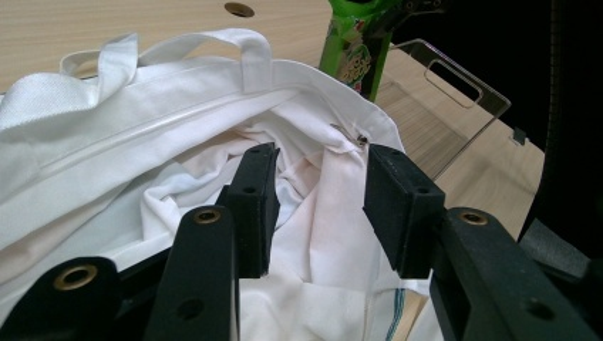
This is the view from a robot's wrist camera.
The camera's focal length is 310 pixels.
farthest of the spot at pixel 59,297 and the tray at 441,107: the tray at 441,107
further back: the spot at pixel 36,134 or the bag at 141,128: the bag at 141,128
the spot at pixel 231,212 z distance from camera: 0.078 metres
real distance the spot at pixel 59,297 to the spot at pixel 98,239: 0.194 metres
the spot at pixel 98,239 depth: 0.217 metres
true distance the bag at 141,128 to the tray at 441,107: 0.449 metres
